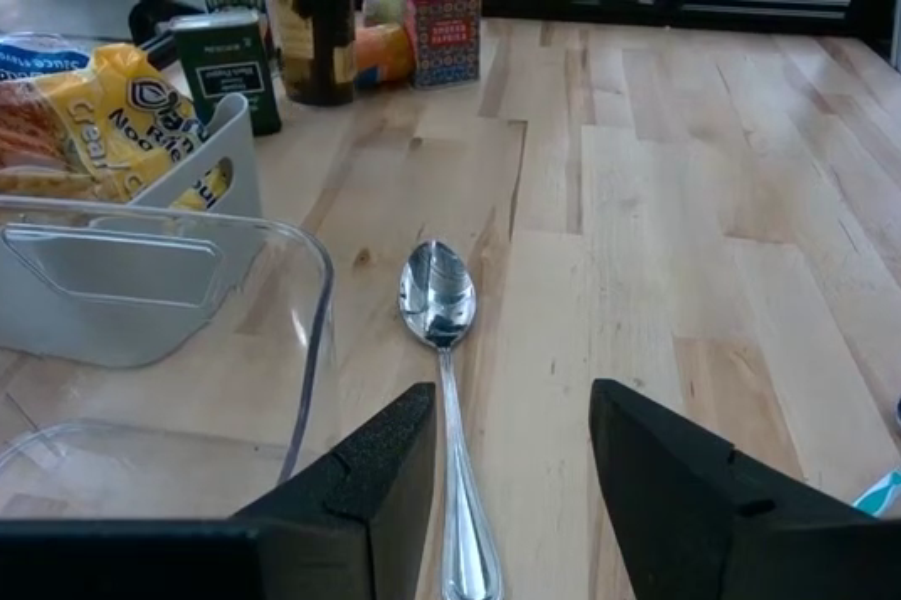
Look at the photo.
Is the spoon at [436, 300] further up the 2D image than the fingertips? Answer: Yes.
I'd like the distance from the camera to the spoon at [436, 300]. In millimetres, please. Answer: 268 mm.
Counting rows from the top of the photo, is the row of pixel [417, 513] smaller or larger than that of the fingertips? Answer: Larger.
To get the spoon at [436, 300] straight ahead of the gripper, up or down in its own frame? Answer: Down.
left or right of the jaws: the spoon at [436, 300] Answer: Left.
